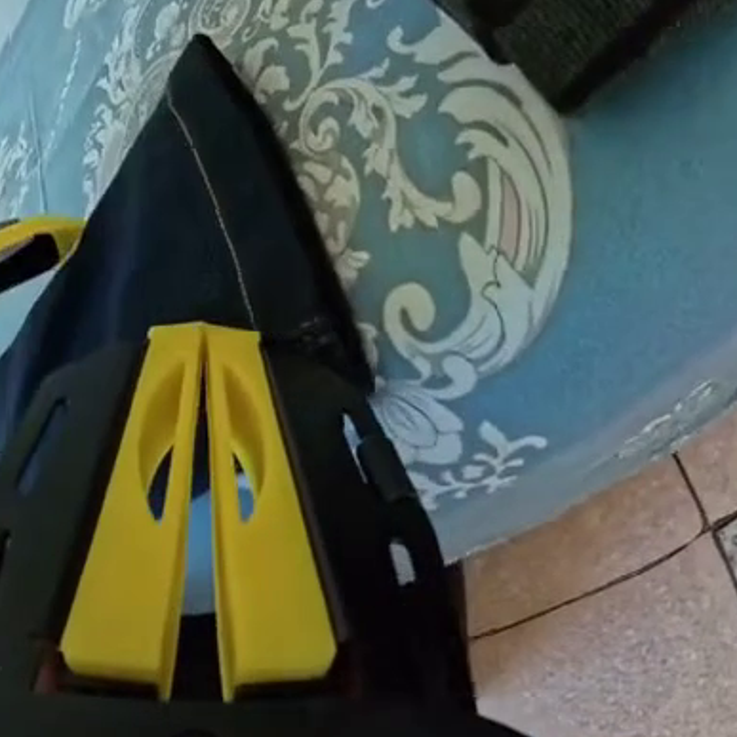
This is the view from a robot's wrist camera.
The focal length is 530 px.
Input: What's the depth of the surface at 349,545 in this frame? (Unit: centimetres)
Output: Approx. 7.6 cm.
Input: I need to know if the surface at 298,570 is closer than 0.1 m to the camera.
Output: Yes.
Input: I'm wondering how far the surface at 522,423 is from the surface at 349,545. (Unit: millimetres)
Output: Approx. 130 mm.
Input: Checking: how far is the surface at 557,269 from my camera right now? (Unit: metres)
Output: Approx. 0.161 m.
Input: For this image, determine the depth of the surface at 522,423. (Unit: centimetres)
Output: Approx. 19.3 cm.
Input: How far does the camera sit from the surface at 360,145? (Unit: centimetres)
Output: Approx. 20.0 cm.
